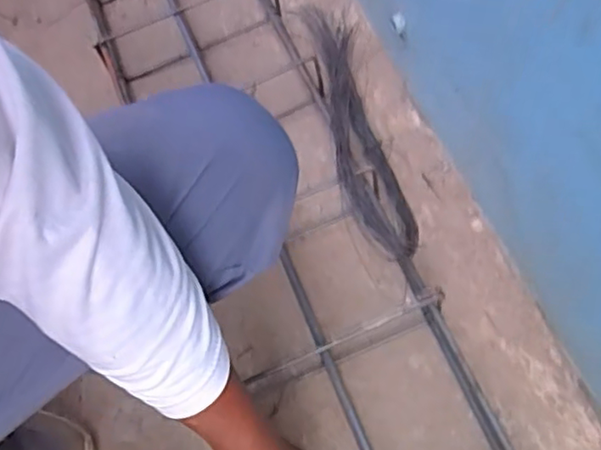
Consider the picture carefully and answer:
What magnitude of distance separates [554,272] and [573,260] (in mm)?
46

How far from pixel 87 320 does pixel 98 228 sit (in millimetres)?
57

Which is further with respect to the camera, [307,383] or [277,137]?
[307,383]

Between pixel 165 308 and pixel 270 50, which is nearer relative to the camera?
pixel 165 308

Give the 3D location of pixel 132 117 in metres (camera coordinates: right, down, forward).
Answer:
(-0.115, -0.074, 0.429)

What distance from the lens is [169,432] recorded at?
2.062 feet

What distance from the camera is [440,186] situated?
73.6cm

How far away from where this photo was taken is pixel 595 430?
23.62 inches

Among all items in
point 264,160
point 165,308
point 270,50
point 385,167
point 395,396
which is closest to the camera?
point 165,308

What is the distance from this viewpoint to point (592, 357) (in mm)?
585

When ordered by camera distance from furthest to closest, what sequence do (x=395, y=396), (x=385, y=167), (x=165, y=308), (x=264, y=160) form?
(x=385, y=167) → (x=395, y=396) → (x=264, y=160) → (x=165, y=308)

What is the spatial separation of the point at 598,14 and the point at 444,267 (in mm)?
347

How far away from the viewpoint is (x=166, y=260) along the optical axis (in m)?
0.359

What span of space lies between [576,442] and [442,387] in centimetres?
14.0

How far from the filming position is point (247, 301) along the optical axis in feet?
2.299

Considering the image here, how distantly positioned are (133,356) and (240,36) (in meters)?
0.611

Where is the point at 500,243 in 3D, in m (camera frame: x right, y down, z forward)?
(0.223, 0.020, 0.675)

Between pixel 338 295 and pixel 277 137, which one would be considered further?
pixel 338 295

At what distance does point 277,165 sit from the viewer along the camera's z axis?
0.446 m

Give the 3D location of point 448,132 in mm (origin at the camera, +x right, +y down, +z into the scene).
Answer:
(180, -112, 737)

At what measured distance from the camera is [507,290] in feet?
2.158

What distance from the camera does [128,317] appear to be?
13.25 inches

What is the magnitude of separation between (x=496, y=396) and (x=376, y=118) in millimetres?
377
